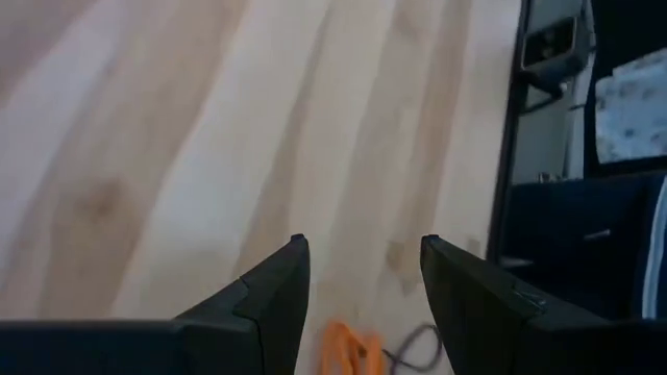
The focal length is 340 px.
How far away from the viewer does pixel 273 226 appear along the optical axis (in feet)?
0.603

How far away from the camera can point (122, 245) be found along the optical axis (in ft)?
0.484

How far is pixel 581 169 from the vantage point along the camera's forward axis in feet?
6.567

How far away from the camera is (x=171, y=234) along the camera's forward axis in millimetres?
158

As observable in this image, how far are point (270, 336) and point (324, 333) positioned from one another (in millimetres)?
139

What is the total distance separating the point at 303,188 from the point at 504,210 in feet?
0.622

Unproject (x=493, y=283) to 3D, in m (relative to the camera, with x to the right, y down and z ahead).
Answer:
(0.033, 0.020, 0.071)

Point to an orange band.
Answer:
(344, 349)

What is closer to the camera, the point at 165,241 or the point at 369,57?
the point at 165,241

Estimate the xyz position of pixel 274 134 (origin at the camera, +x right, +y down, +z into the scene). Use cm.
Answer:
(-3.5, -3.1, 19.0)

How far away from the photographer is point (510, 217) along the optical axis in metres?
0.292

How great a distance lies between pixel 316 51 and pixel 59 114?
0.136 m

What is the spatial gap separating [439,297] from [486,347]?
22 mm

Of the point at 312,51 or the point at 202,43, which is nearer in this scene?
the point at 202,43

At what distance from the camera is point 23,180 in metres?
0.133

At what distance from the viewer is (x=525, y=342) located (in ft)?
0.188

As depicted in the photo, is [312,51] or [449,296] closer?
[449,296]

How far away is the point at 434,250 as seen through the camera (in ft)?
0.308
